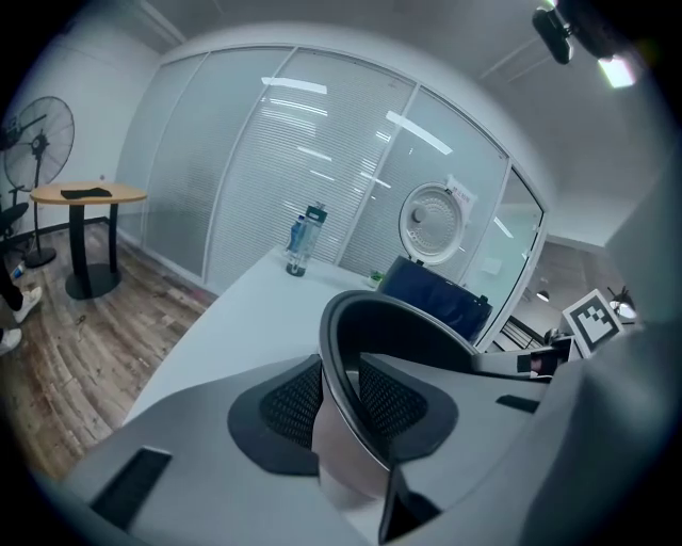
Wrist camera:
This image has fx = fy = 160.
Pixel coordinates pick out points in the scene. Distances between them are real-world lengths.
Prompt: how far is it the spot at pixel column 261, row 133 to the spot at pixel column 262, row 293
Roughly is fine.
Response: Roughly 50 inches

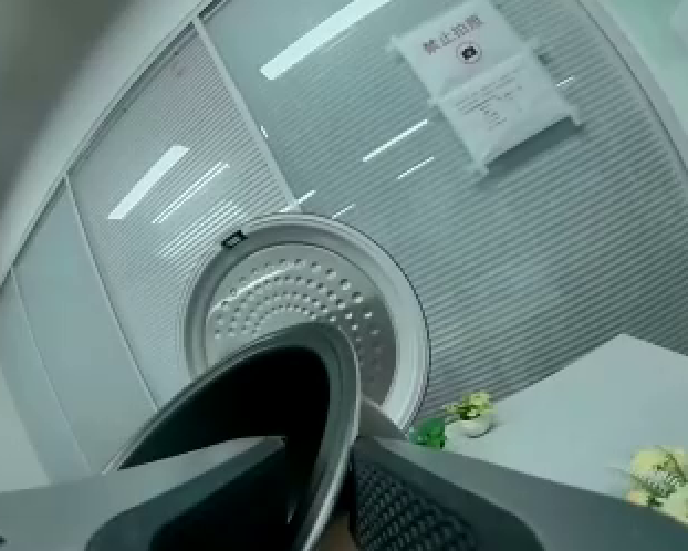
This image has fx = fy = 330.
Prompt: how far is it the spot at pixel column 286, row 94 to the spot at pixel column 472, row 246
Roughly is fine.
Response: Roughly 30 inches

